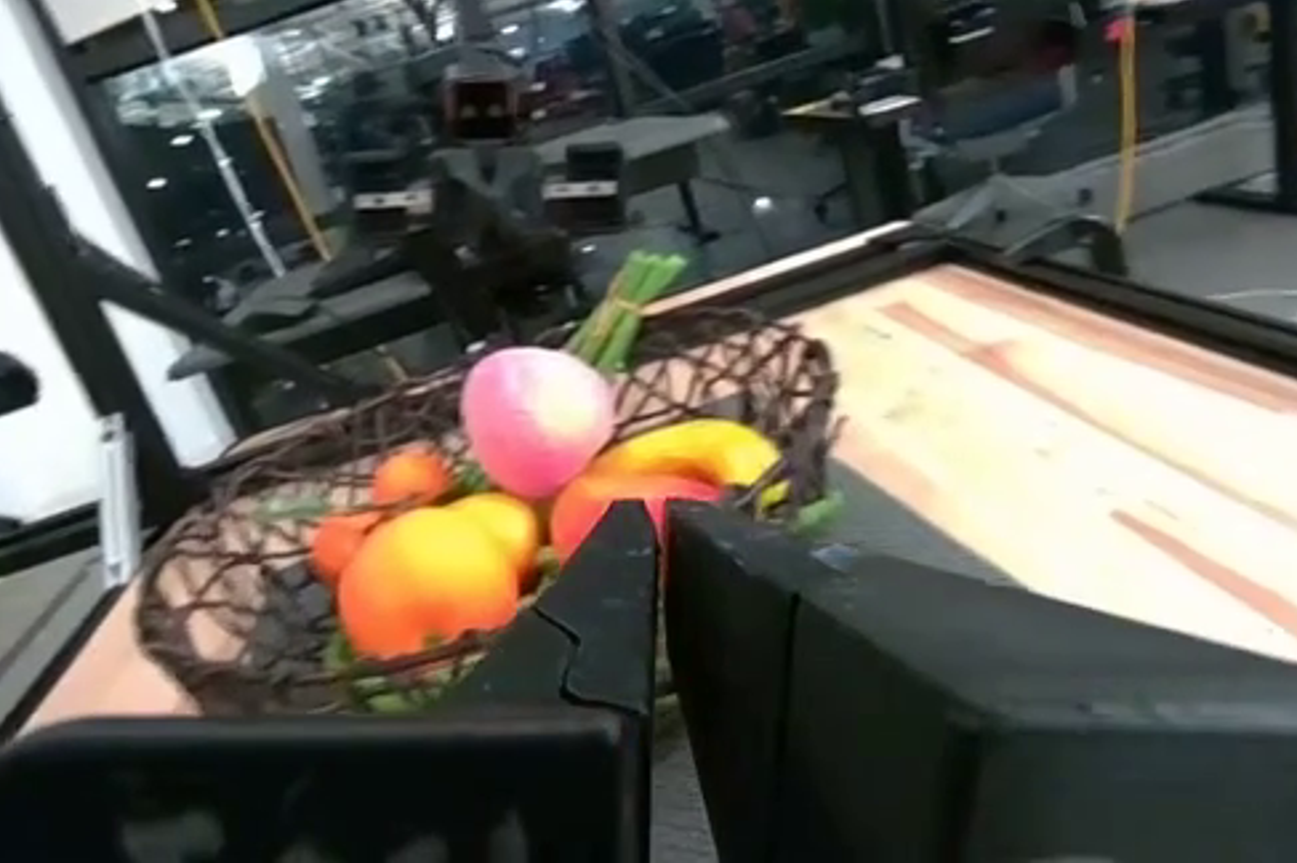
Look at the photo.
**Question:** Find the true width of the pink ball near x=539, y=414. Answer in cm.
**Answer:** About 7.5 cm.

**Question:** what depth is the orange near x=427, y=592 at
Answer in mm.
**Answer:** About 369 mm.

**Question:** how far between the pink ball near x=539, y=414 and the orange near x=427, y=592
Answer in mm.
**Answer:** About 105 mm.

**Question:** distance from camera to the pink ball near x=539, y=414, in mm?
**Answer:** About 427 mm.

